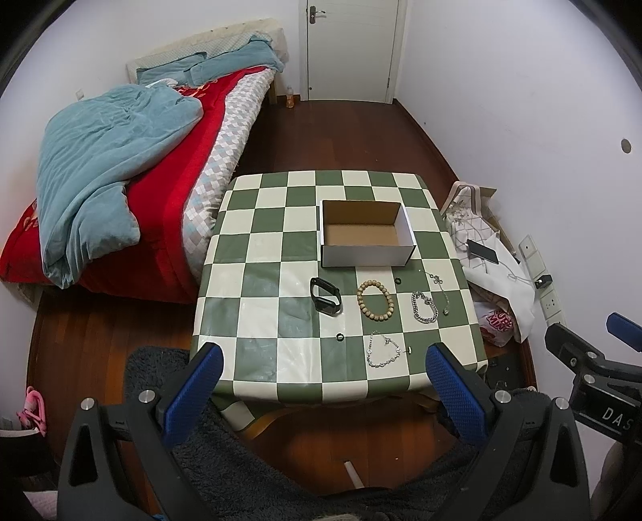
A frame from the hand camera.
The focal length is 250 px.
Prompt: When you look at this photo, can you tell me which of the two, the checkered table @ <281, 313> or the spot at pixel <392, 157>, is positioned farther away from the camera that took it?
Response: The spot at pixel <392, 157>

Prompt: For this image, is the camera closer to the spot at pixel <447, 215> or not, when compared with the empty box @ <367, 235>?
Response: No

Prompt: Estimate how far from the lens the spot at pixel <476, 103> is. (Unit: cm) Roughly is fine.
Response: 88 centimetres

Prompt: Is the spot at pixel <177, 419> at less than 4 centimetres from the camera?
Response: No

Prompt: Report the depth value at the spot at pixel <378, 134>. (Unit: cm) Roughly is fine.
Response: 163 centimetres

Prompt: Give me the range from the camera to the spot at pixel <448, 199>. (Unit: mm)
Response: 914 millimetres

